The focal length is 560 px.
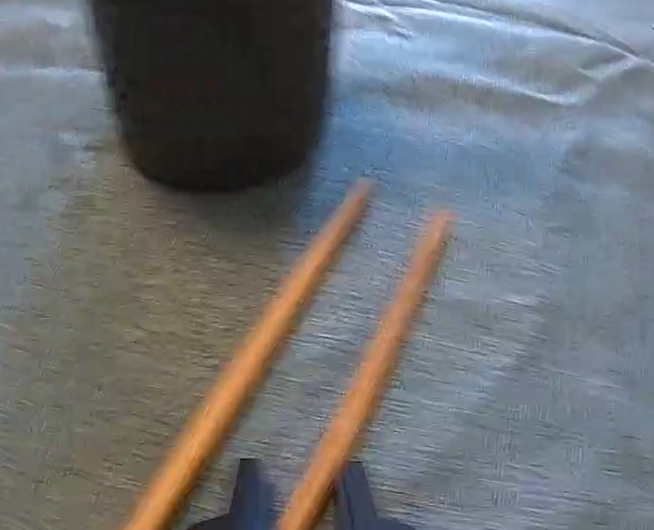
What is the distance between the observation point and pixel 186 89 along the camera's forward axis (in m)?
0.140

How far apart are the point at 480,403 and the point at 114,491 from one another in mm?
96

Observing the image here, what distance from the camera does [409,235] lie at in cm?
16.8

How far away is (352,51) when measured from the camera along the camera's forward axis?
0.730 ft

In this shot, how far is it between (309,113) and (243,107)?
0.087 feet

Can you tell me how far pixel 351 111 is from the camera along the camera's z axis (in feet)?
0.653

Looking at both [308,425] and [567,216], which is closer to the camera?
[308,425]

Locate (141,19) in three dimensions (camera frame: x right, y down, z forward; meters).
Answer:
(-0.044, -0.062, 0.121)

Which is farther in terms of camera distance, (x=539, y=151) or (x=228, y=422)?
(x=539, y=151)

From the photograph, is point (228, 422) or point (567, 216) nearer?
point (228, 422)

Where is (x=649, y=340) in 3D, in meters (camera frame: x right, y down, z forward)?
(0.102, 0.020, 0.152)

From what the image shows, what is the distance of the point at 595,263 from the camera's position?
6.59 inches

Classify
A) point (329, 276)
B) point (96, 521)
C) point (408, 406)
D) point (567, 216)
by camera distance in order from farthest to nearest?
point (567, 216), point (329, 276), point (408, 406), point (96, 521)

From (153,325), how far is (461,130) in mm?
129

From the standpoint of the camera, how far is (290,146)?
0.171m

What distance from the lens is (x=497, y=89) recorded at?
0.705 feet

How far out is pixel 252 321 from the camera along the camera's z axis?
148 millimetres

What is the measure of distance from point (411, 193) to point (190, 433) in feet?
0.334

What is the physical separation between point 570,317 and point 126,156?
154 millimetres

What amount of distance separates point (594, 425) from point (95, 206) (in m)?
0.165

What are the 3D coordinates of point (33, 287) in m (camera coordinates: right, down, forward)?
(-0.088, 0.005, 0.150)

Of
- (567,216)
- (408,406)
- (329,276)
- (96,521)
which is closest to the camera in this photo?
(96,521)

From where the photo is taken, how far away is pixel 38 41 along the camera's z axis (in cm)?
22.8
